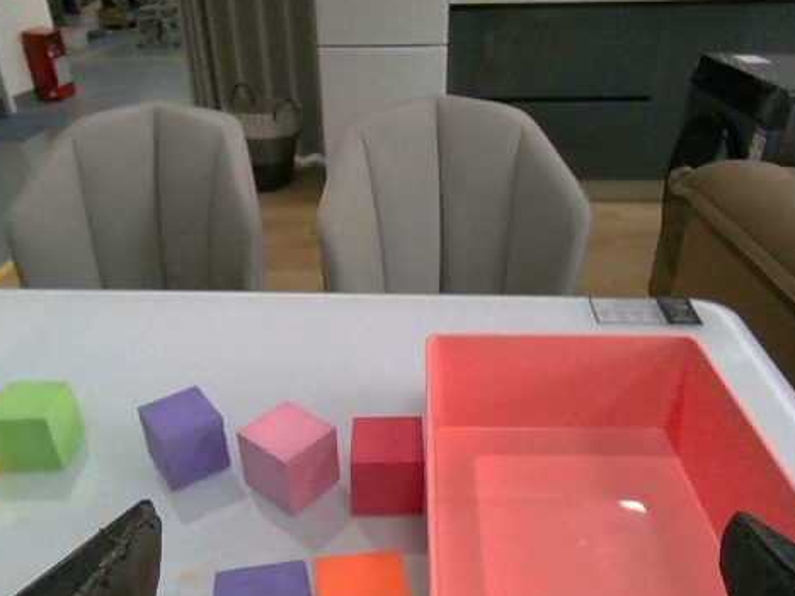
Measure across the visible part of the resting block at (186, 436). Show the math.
Physical span ≈ 7.8 cm
Endpoints: (170, 396), (202, 477)
Apparent span = √((202 − 170)² + (477 − 396)²) = 87 px
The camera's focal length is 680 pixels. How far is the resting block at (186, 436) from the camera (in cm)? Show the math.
Depth = focal length × physical span ÷ apparent span = 680 × 7.8 ÷ 87 = 61.0 cm
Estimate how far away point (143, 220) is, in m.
1.216
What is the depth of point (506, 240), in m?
1.176
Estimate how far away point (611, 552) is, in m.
0.538
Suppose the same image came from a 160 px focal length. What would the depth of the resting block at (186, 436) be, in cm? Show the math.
Depth = focal length × physical span ÷ apparent span = 160 × 7.8 ÷ 87 = 14.3 cm
